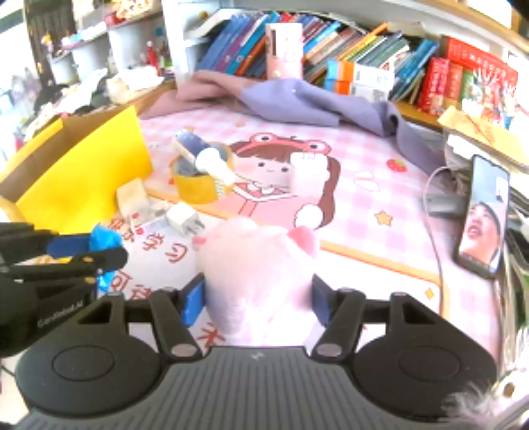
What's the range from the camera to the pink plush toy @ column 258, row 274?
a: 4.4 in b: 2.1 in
a
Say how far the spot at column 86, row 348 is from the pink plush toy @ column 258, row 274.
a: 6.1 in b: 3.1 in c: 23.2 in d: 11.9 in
b
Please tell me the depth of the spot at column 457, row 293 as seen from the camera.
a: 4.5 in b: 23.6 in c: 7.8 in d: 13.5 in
c
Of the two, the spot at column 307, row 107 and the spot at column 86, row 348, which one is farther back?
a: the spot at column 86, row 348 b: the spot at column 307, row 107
b
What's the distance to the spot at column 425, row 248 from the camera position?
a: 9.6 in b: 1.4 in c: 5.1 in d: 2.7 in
a
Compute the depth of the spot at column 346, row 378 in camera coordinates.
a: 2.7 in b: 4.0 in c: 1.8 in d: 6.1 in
c
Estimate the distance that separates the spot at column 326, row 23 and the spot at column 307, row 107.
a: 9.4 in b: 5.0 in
a
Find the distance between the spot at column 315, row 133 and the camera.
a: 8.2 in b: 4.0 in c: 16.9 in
c
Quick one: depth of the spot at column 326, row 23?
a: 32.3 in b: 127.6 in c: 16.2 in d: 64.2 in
c
